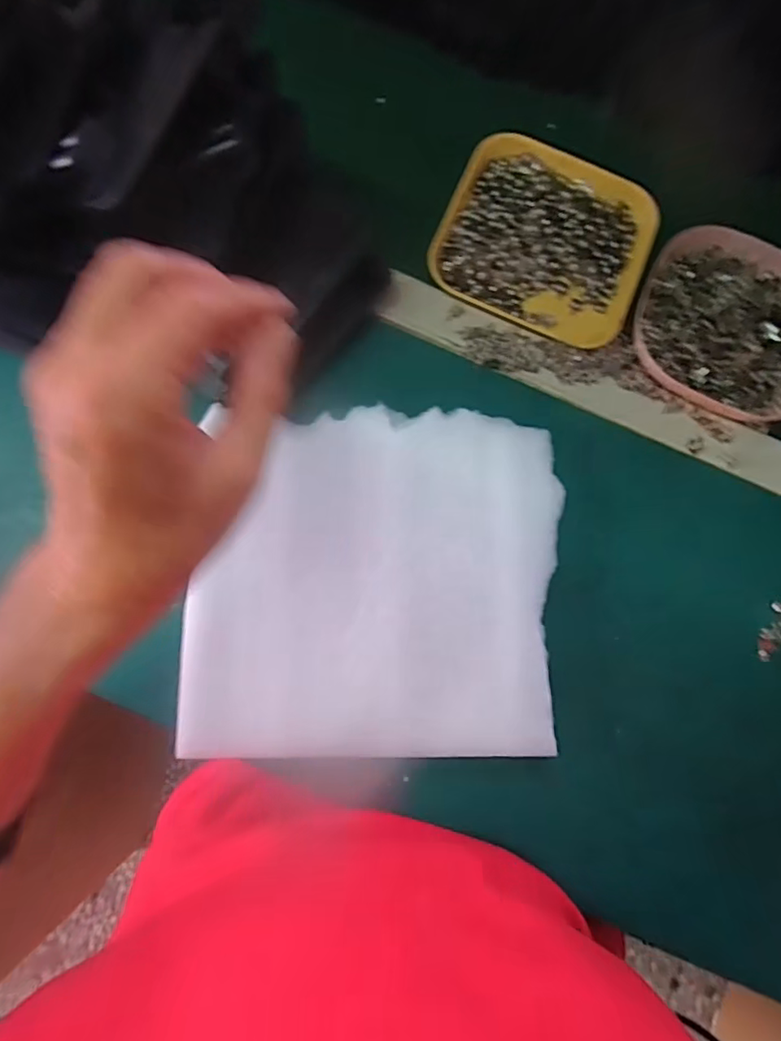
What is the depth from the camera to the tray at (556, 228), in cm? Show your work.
Edge pixels: (450, 198), (639, 283)
Physical span across the view ≈ 15.4 cm
Span in pixels = √((639 - 450)² + (283 - 198)²) = 207 px
Focal length ≈ 560 px
Distance from the camera = focal length × physical span / span in pixels = 560 × 15.4 / 207 = 41.7 cm
